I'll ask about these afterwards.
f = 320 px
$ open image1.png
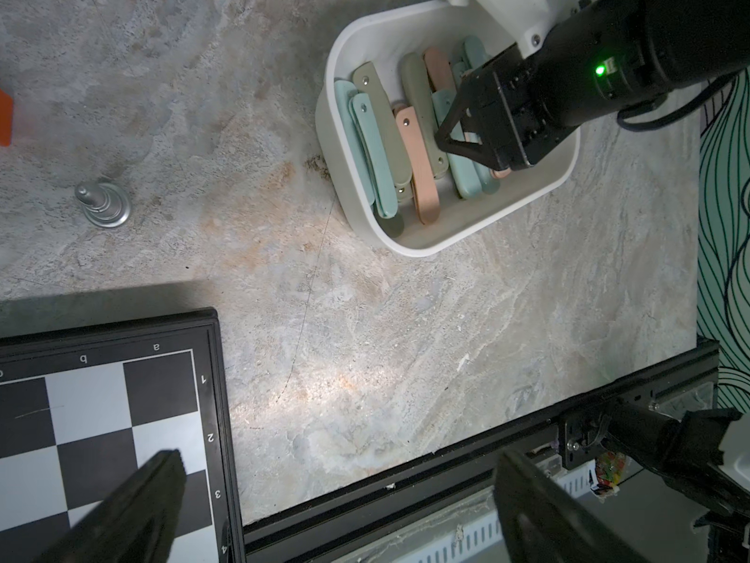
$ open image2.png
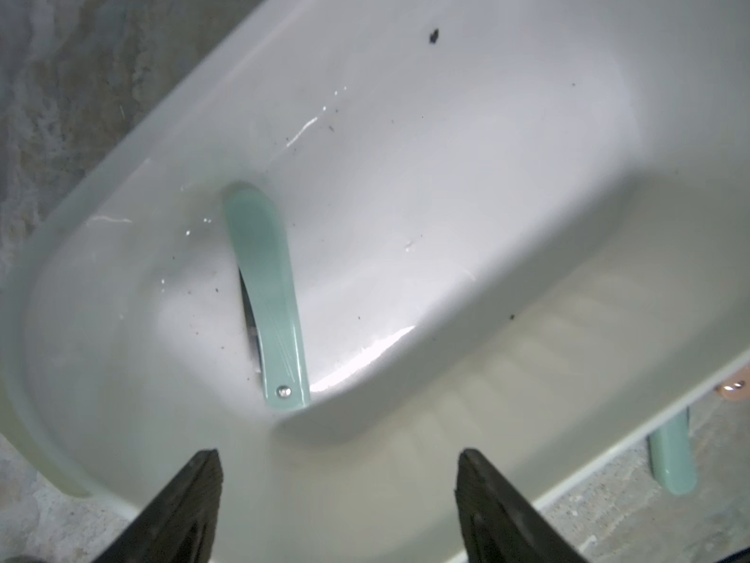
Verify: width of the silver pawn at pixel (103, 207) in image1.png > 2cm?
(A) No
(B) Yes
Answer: B
